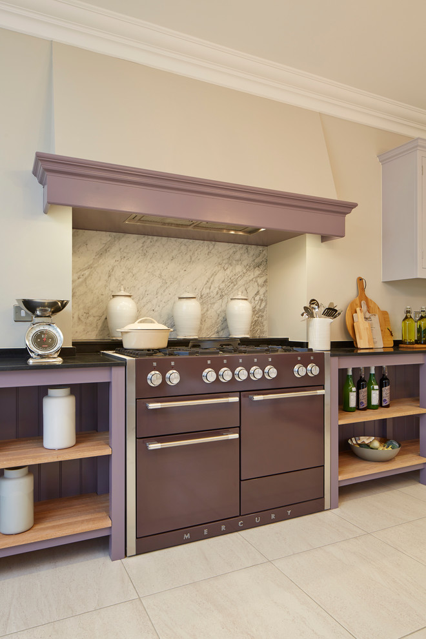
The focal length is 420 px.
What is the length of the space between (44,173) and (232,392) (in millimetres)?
1440

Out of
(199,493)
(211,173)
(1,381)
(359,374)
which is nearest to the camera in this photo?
(1,381)

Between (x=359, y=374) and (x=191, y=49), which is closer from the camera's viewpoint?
(x=191, y=49)

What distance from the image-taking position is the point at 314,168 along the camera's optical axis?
2898mm

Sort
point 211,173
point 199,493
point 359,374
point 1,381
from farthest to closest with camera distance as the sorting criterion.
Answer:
point 359,374 → point 211,173 → point 199,493 → point 1,381

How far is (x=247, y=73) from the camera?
2.80 meters

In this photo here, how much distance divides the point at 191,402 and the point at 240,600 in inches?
33.2

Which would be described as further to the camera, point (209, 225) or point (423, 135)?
point (423, 135)

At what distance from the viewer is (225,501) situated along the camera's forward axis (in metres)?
2.16

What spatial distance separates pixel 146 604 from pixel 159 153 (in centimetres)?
221

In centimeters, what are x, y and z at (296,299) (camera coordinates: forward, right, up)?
(299, 60, 14)

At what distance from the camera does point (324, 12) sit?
235 centimetres

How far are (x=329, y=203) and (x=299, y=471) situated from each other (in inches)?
65.7

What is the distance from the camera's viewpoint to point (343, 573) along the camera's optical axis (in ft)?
5.98

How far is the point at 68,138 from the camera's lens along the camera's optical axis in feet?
7.14

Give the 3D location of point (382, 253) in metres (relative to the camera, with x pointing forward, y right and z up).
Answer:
(3.34, 1.35, 0.52)

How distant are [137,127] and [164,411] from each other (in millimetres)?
1600

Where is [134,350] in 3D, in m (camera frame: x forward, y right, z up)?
(2.24, -0.42, -0.17)

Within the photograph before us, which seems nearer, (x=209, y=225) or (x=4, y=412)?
(x=4, y=412)

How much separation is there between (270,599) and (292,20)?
9.62ft

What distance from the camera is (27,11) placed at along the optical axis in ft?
7.32

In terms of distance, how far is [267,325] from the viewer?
325 centimetres

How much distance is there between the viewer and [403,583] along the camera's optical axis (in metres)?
1.75
